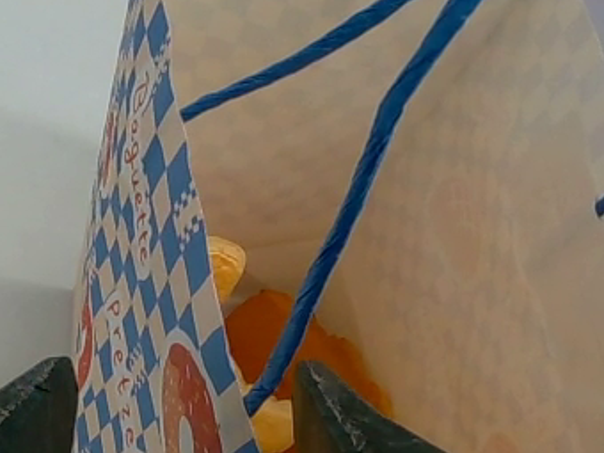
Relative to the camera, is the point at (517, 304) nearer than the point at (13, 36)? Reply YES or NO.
YES.
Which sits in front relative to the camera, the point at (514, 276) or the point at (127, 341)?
The point at (127, 341).
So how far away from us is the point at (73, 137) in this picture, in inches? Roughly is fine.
19in.
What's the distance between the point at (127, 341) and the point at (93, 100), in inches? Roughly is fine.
14in.
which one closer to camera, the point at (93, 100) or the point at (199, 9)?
The point at (199, 9).
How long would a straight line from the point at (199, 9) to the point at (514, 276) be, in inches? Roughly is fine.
6in.
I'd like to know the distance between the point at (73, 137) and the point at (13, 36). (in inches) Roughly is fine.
4in.
